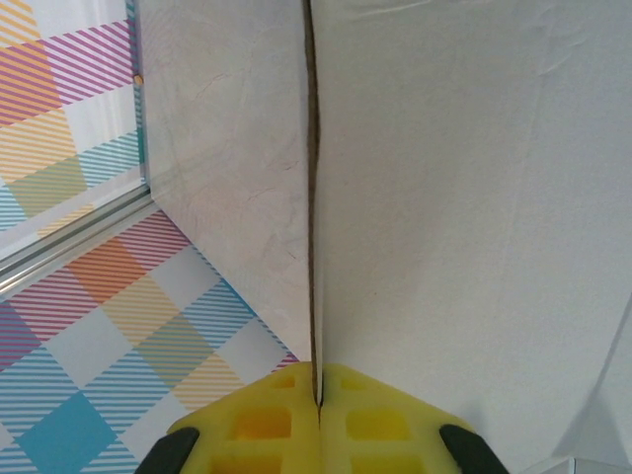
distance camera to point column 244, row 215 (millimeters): 454
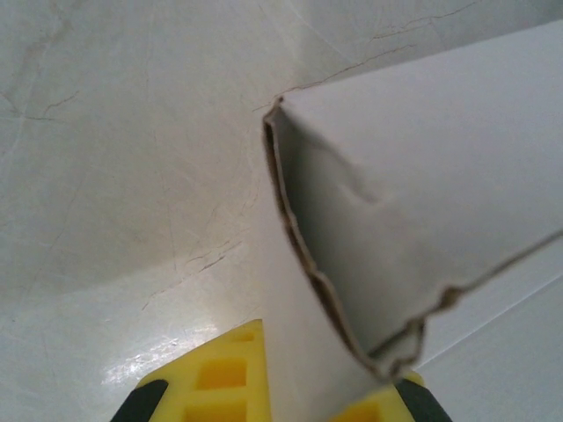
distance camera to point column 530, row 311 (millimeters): 206
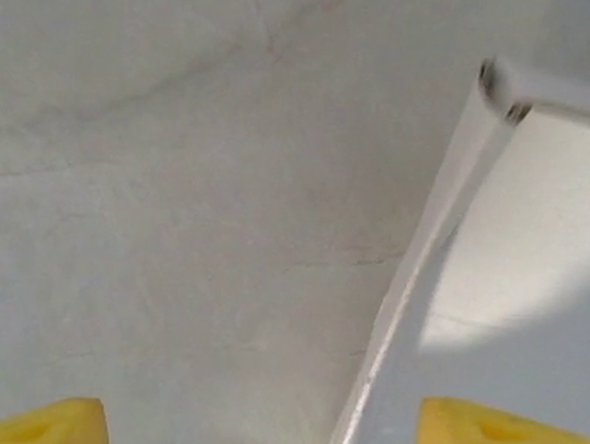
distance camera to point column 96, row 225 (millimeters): 196
